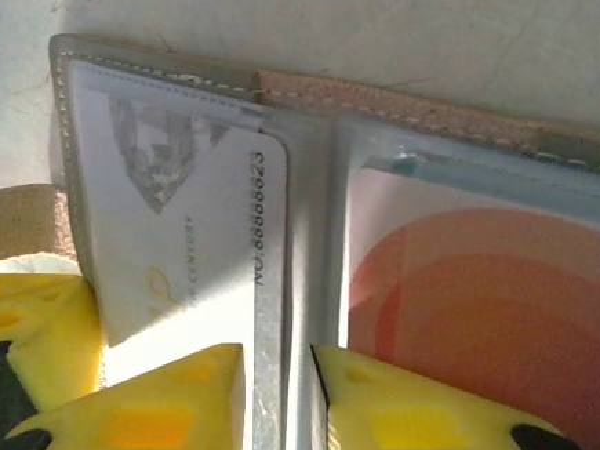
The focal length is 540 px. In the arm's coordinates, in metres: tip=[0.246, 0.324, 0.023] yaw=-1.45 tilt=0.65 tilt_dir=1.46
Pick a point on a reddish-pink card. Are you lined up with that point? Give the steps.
Reddish-pink card: at (523, 319)
Spot straight below the gripper: (299, 352)
Error right in the picture ≈ 0.036 m
Error up in the picture ≈ 0.019 m
Picture right, in the arm's axes = (cos(yaw), sin(yaw)) = (cos(-1.45), sin(-1.45)) = (0.121, -0.993)
Picture up, in the arm's axes = (-sin(yaw), cos(yaw)) = (0.993, 0.121)
Move = error right × picture right + error up × picture up = 0.036 × (0.121, -0.993) + 0.019 × (0.993, 0.121) = (0.023, -0.033) m
Goal = tip + move = (0.246, 0.324) + (0.023, -0.033) = (0.269, 0.291) m
Length of the move = √(0.023² + (-0.033)²) = 0.040 m
Lined up (within 0.02 m)? 0.040 ≥ 0.02, so no
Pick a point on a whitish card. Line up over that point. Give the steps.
Whitish card: at (181, 209)
Spot straight below the gripper: (299, 352)
Error right in the picture ≈ -0.026 m
Error up in the picture ≈ 0.022 m
Picture right, in the arm's axes = (cos(yaw), sin(yaw)) = (cos(-1.45), sin(-1.45)) = (0.121, -0.993)
Picture up, in the arm's axes = (-sin(yaw), cos(yaw)) = (0.993, 0.121)
Move = error right × picture right + error up × picture up = -0.026 × (0.121, -0.993) + 0.022 × (0.993, 0.121) = (0.019, 0.028) m
Goal = tip + move = (0.246, 0.324) + (0.019, 0.028) = (0.265, 0.352) m
Length of the move = √(0.019² + 0.028²) = 0.034 m
Lined up before the move (within 0.02 m)? 0.034 ≥ 0.02, so no
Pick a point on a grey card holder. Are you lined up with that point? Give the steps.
Grey card holder: at (304, 193)
Spot straight below the gripper: (299, 352)
Error right in the picture ≈ 0.001 m
Error up in the picture ≈ 0.031 m
Picture right, in the arm's axes = (cos(yaw), sin(yaw)) = (cos(-1.45), sin(-1.45)) = (0.121, -0.993)
Picture up, in the arm's axes = (-sin(yaw), cos(yaw)) = (0.993, 0.121)
Move = error right × picture right + error up × picture up = 0.001 × (0.121, -0.993) + 0.031 × (0.993, 0.121) = (0.031, 0.003) m
Goal = tip + move = (0.246, 0.324) + (0.031, 0.003) = (0.277, 0.327) m
Length of the move = √(0.031² + 0.003²) = 0.031 m
Lined up (within 0.02 m)? 0.031 ≥ 0.02, so no
